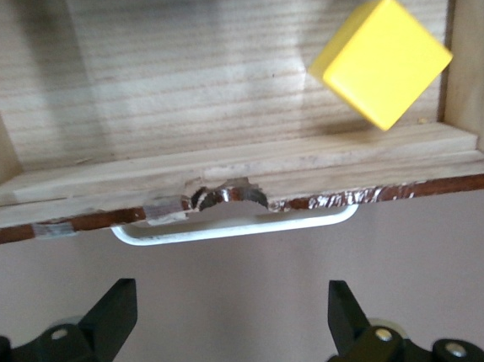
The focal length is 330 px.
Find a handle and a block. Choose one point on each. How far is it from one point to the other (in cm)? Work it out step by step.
Handle: pixel (234, 229), depth ≈ 22.1 cm
Block: pixel (381, 62), depth ≈ 16.7 cm
Offset in the image plane ≈ 12.3 cm
Depth offset = 22.1 - 16.7 = 5.4 cm
Distance = sqrt(offset in the image plane^2 + depth offset^2) = sqrt(12.3^2 + 5.4^2) = 13.4 cm
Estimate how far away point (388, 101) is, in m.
0.174
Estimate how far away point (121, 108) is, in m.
0.219
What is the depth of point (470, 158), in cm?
18.6
